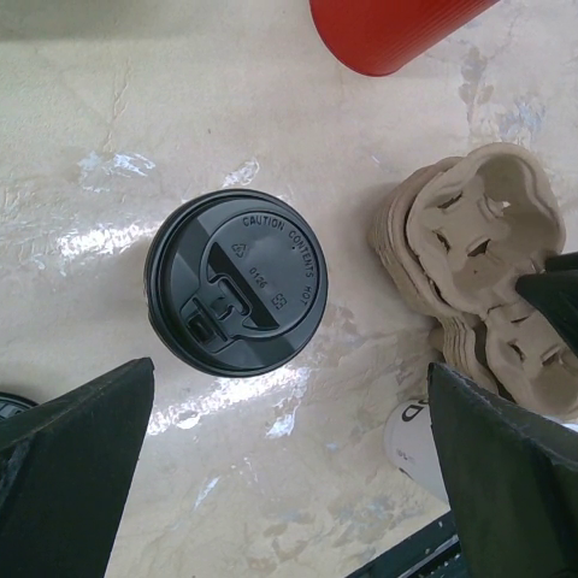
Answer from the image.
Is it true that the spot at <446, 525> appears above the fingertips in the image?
no

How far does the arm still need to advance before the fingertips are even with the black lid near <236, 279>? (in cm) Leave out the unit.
6.7

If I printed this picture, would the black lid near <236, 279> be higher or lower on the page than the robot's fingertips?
higher

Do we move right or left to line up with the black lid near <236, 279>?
left

